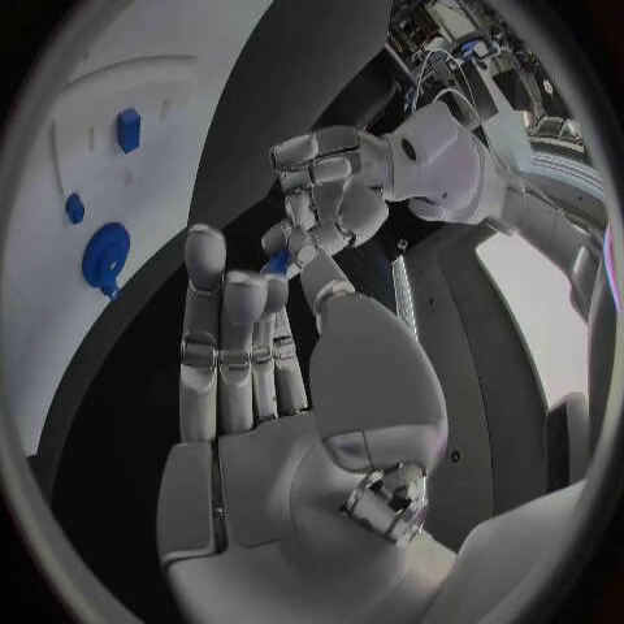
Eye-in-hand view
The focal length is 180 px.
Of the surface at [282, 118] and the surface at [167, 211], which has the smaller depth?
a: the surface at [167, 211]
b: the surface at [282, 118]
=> a
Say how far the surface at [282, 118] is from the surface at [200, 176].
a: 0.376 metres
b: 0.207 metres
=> b
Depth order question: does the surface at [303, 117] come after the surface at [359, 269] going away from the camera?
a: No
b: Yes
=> a
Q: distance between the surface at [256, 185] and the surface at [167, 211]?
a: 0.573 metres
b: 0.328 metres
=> b
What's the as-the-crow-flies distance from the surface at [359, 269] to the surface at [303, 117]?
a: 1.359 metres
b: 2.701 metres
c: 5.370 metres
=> a
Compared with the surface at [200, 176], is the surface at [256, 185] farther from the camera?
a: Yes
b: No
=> a
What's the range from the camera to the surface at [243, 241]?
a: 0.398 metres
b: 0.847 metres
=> b
